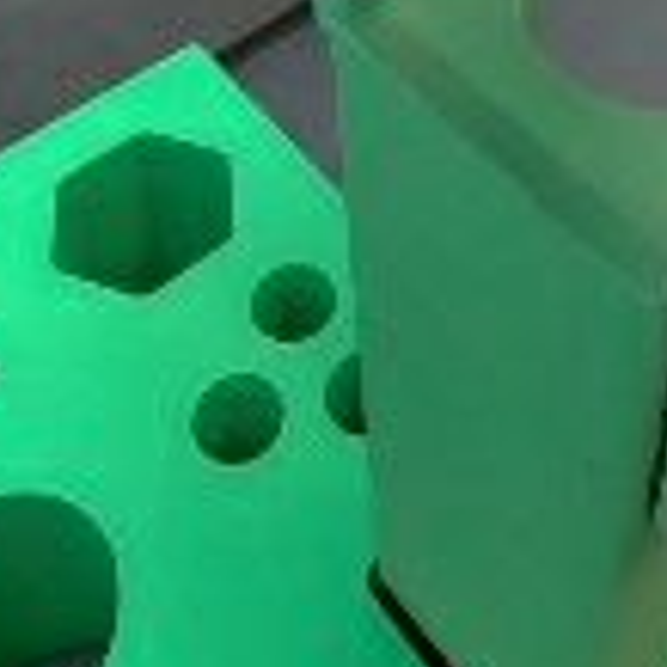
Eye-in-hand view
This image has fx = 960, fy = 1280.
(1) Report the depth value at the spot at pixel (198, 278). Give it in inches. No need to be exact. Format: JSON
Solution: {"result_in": 10}
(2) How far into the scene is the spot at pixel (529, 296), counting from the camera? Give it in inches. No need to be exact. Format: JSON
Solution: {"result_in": 5}
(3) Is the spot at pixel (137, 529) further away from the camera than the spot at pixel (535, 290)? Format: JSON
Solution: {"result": true}
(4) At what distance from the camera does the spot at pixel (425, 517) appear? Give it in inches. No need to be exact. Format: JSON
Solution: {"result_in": 7}
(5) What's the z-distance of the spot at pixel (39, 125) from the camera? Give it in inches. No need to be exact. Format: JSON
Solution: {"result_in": 15}
